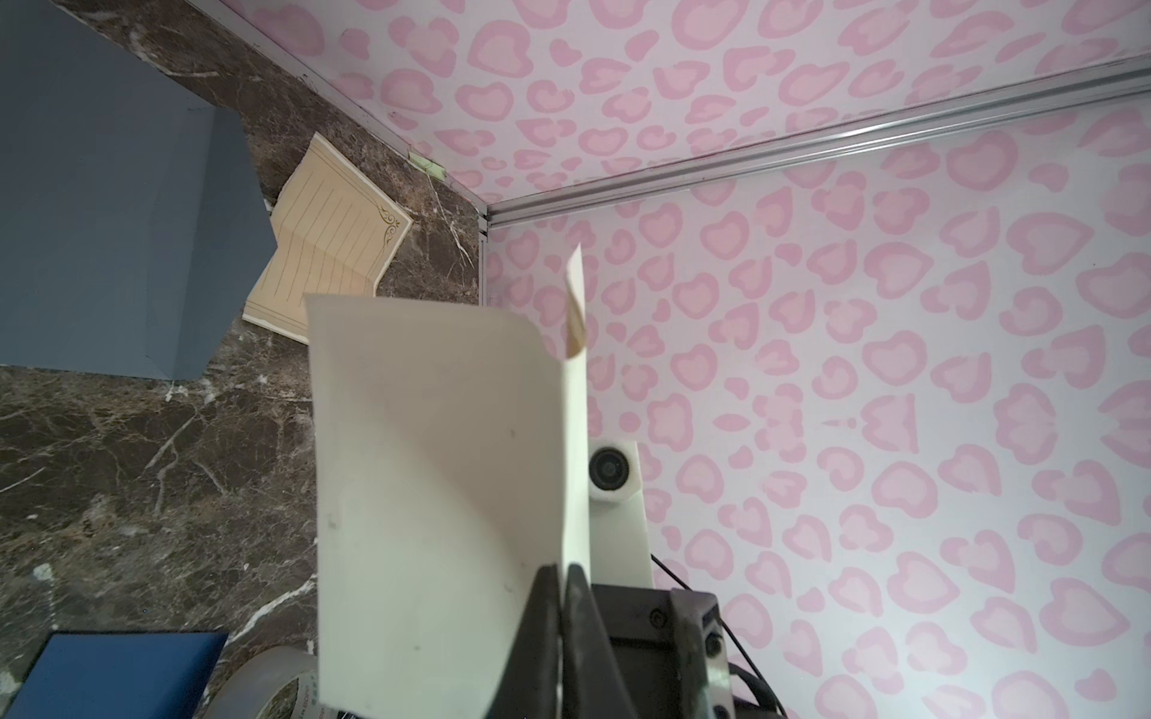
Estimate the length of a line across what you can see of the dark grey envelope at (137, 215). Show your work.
Real size ≈ 22.0 cm
Edge pixels: (137, 59), (137, 375)
Size in pixels = 375 − 59 = 316 px
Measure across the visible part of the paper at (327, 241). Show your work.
Real size ≈ 18.1 cm
Edge pixels: (279, 332), (363, 176)
Size in pixels = √((363 − 279)² + (332 − 176)²) = 177 px
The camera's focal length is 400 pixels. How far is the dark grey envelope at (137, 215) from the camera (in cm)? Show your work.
Distance = focal length × real size / size in pixels = 400 × 22.0 / 316 = 27.8 cm
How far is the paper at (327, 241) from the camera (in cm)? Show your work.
Distance = focal length × real size / size in pixels = 400 × 18.1 / 177 = 40.9 cm
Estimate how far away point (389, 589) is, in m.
0.11
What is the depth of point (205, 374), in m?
0.33
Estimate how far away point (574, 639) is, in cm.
7.0
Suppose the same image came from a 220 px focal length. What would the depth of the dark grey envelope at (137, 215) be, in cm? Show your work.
Distance = focal length × real size / size in pixels = 220 × 22.0 / 316 = 15.3 cm
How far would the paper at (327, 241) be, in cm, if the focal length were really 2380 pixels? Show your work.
Distance = focal length × real size / size in pixels = 2380 × 18.1 / 177 = 243.4 cm
